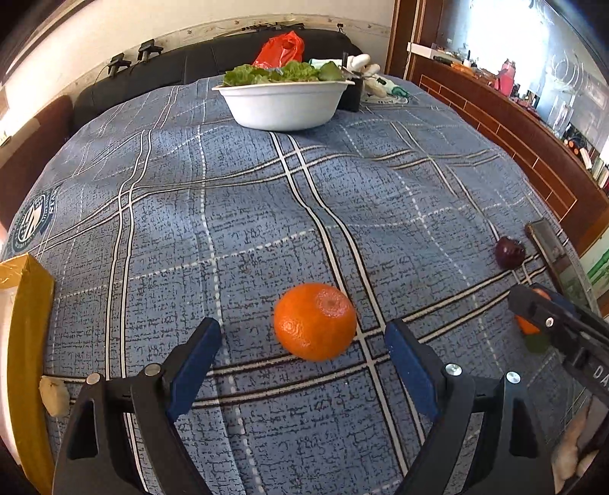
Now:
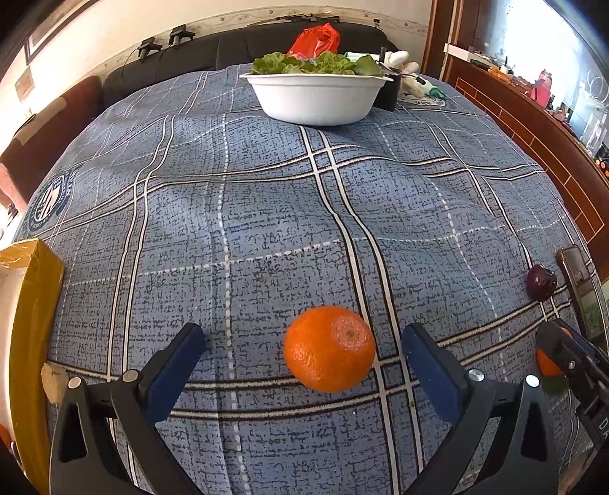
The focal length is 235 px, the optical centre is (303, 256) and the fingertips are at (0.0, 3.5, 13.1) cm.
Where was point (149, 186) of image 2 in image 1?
[133, 197]
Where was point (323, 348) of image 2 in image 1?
[307, 314]
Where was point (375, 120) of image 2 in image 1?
[339, 122]
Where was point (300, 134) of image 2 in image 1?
[271, 139]
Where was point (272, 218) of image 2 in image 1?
[251, 215]
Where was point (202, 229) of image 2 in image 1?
[187, 231]
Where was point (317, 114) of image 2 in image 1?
[285, 120]
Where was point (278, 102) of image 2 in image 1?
[249, 112]
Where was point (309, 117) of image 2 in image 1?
[278, 123]
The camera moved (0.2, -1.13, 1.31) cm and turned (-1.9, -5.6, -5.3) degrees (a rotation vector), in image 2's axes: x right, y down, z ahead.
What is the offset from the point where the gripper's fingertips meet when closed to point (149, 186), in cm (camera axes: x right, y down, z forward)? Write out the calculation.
Same point in image 1: (133, 197)
Lens distortion: too large to triangulate
Depth ≈ 15.7 cm
Right of the camera ≈ -12.7 cm
Down from the camera ≈ -5.7 cm
From the fingertips = (right, down, depth) − fingertips = (-12.7, -5.7, 15.7) − (0.0, 3.5, 13.1) = (-12.7, -9.2, 2.6) cm
Between the fingers? no
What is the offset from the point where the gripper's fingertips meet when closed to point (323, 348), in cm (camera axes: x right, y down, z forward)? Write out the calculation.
Same point in image 1: (307, 314)
Lens distortion: small
Without the rotation = (307, 314) rotated by (1.9, 5.6, 5.3) degrees = (325, 307)
Parallax in y = 307 − 348 = -41 px
Pixels from centre = 307 − 256 = 51 px
Depth = (focal length × move down − pixels from centre × move ahead) / parallax = (235 × (-1.13) − 51 × 1.31) / (-41) = (-265.55 − 66.81) / (-41) = -332.36 / (-41) = 8.1 cm
Right of the camera ≈ 0.7 cm
Down from the camera ≈ 3.4 cm
From the fingertips = (right, down, depth) − fingertips = (0.7, 3.4, 8.1) − (0.0, 3.5, 13.1) = (0.7, -0.1, -5.0) cm
Between the fingers? maybe
